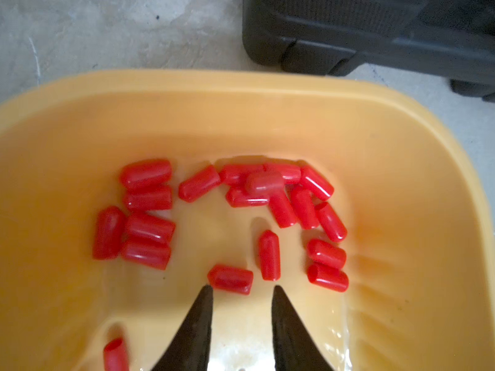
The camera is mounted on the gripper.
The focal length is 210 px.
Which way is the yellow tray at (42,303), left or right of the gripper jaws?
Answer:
left
